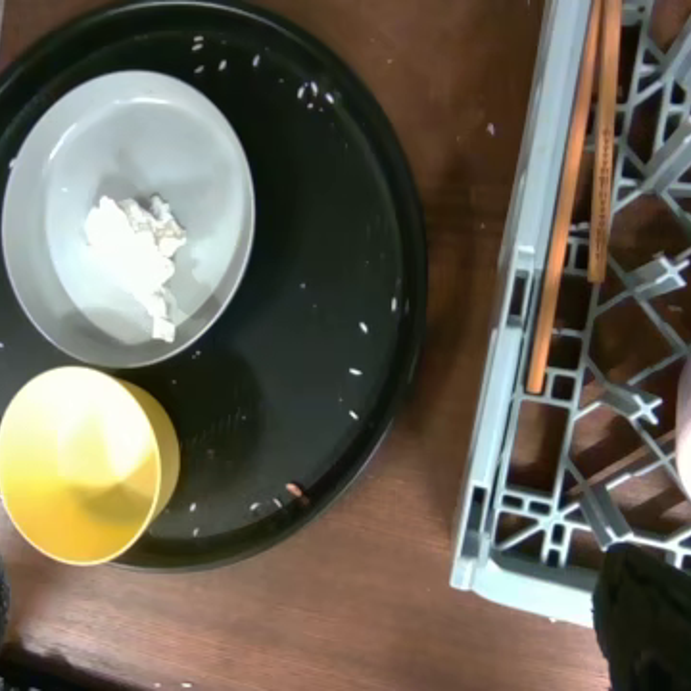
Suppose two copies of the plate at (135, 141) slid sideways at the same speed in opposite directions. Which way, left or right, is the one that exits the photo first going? left
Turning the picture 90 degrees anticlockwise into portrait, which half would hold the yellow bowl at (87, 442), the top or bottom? bottom
